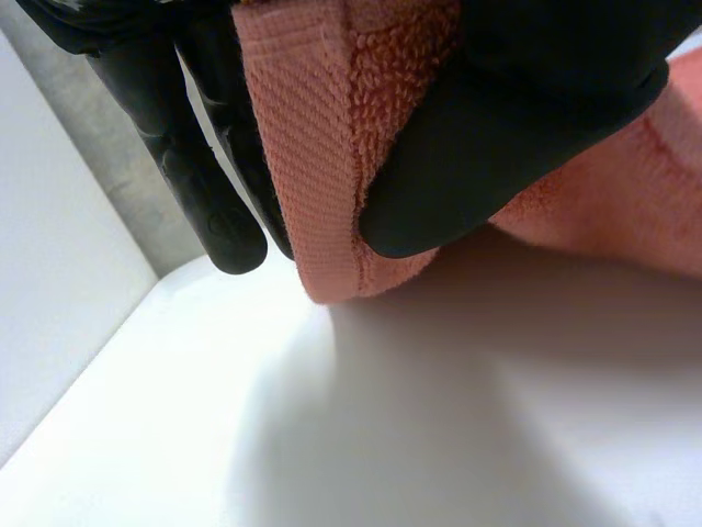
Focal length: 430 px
How far back from the lens is the spot at pixel (79, 230)?

50.0cm

Say whether the spot at pixel (32, 415) sits closer to the lens than the spot at pixel (215, 402) does. Write 1 for yes and 0 for no.

0

In three-dimensional space, how far apart are the spot at pixel (81, 275) and the spot at pixel (215, 402)?

32.2cm

Where along the depth axis is the spot at pixel (81, 275), counting from the camera?

46.7cm

Tell me the distance between the camera and the spot at pixel (108, 296).

49.3cm

Need the closer of the spot at pixel (58, 342) and the spot at pixel (104, 101) to the camera.

The spot at pixel (58, 342)

